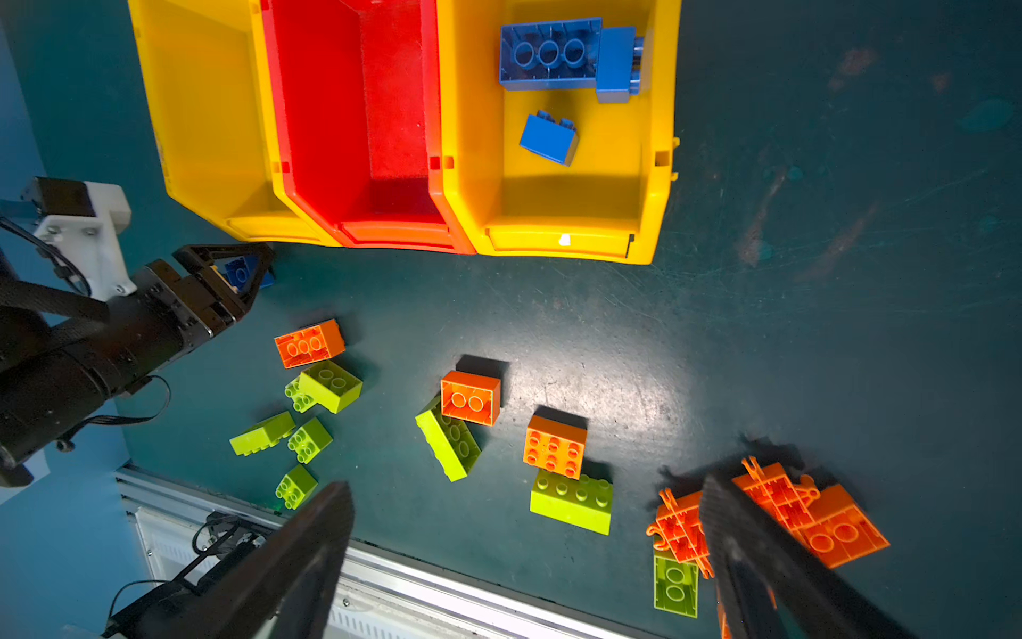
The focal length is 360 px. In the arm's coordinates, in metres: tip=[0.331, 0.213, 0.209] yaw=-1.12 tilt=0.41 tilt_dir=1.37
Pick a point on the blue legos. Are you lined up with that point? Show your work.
Blue legos: at (550, 52)
Going straight down, the gripper lands at: (592, 308)
Error right in the image ≈ -0.031 m
Error up in the image ≈ 0.161 m
Image right, in the arm's axes = (cos(yaw), sin(yaw)) = (cos(-1.12), sin(-1.12)) = (0.436, -0.900)
Image up, in the arm's axes = (-sin(yaw), cos(yaw)) = (0.900, 0.436)
Move = error right × image right + error up × image up = -0.031 × (0.436, -0.900) + 0.161 × (0.900, 0.436) = (0.131, 0.098) m
Target = tip + move = (0.331, 0.213) + (0.131, 0.098) = (0.462, 0.311) m
Length of the move = √(0.131² + 0.098²) = 0.164 m
Lined up (within 0.02 m)? 0.164 ≥ 0.02, so no
